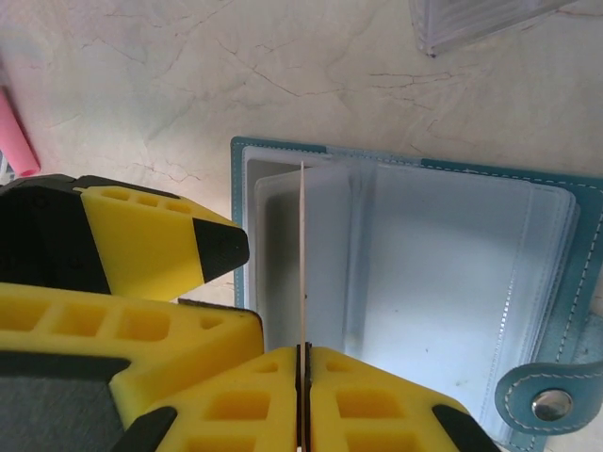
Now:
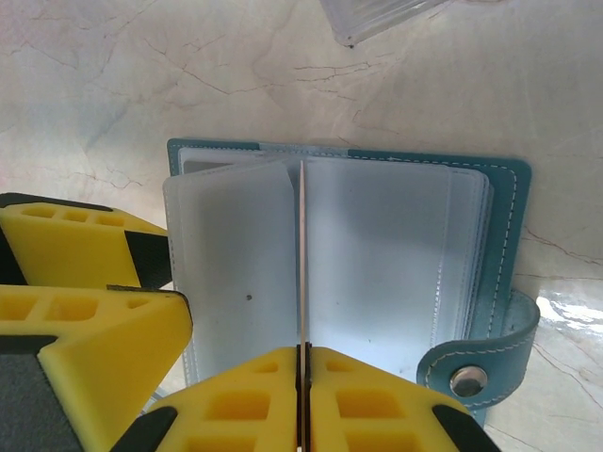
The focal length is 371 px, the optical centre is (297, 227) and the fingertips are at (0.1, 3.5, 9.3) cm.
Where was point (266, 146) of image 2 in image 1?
[333, 150]
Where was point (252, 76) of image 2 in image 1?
[324, 80]
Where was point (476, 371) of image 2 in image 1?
[560, 395]
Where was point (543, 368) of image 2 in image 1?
out of view
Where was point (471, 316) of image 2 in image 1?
[541, 336]
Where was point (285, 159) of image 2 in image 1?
[354, 164]
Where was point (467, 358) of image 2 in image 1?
[553, 381]
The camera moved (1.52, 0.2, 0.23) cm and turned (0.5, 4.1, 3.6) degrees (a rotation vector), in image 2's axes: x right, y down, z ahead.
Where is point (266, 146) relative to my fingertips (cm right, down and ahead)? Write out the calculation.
In image 1: (333, 150)
Lens distortion: small
With the camera's turn undone = (333, 150) rotated by (-0.5, -4.1, -3.6) degrees = (302, 152)
Shift in x = 302 - 266 = 36 px
Pixels from centre = 302 - 297 = 5 px
Depth = (focal length × move right - pixels from centre × move ahead) / shift = (371 × 1.52 - 5 × 0.23) / 36 = (563.92 - 1.15) / 36 = 562.77 / 36 = 15.6 cm
Right of the camera = (x - centre x) × depth / focal length = (266 - 297) × 15.6 / 371 = -1.3 cm
Down from the camera = (y - centre y) × depth / focal length = (146 - 227) × 15.6 / 371 = -3.4 cm
Offset = (right, down, depth) - fingertips = (-1.3, -3.4, 15.6) - (0.1, 3.5, 9.3) = (-1.4, -6.9, 6.3) cm
Would closing now pinch that exact spot? no
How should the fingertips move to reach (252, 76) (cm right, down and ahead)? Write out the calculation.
In image 1: (324, 80)
Lens distortion: small
With the camera's turn undone = (324, 80) rotated by (-0.5, -4.1, -3.6) degrees = (288, 83)
Shift in x = 288 - 252 = 36 px
Pixels from centre = 288 - 297 = -9 px
Depth = (focal length × move right - pixels from centre × move ahead) / shift = (371 × 1.52 - (-9) × 0.23) / 36 = (563.92 - (-2.07)) / 36 = 565.99 / 36 = 15.7 cm
Right of the camera = (x - centre x) × depth / focal length = (252 - 297) × 15.7 / 371 = -1.9 cm
Down from the camera = (y - centre y) × depth / focal length = (76 - 227) × 15.7 / 371 = -6.4 cm
Offset = (right, down, depth) - fingertips = (-1.9, -6.4, 15.7) - (0.1, 3.5, 9.3) = (-2.0, -9.9, 6.4) cm
Would closing now pinch that exact spot? no
